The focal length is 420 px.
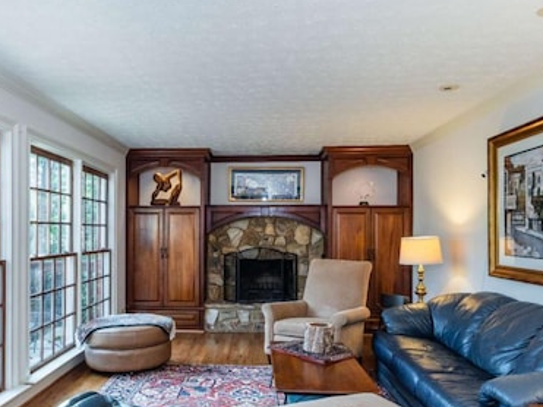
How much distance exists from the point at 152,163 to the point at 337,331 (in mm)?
3342

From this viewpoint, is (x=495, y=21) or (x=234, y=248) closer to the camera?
(x=495, y=21)

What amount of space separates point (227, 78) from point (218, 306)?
10.9ft

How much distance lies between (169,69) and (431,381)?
2.59 m

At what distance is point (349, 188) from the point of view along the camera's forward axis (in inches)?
234

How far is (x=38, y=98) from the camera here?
326 cm

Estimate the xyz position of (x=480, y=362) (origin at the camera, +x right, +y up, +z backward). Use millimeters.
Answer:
(1358, -1057, -2859)

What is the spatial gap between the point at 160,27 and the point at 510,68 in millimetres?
2356

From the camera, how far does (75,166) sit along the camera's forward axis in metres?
4.17

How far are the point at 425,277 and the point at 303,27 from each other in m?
3.77

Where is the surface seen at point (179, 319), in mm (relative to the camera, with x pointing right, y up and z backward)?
(-1265, -1578, -5445)

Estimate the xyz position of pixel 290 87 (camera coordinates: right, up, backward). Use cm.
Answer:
(12, 87, -330)

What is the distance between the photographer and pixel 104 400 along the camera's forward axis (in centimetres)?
205

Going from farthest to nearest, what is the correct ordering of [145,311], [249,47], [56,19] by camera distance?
1. [145,311]
2. [249,47]
3. [56,19]

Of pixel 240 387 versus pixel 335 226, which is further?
pixel 335 226

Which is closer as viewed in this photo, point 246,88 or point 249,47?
point 249,47

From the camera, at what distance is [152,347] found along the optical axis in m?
3.72

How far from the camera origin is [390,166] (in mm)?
5682

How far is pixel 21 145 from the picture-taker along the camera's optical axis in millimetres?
3046

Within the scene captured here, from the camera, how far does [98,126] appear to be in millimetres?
4318

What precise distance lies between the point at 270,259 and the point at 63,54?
4.01 metres

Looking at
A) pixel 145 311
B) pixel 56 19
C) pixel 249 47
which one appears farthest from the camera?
pixel 145 311

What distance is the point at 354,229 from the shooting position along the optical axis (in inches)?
222
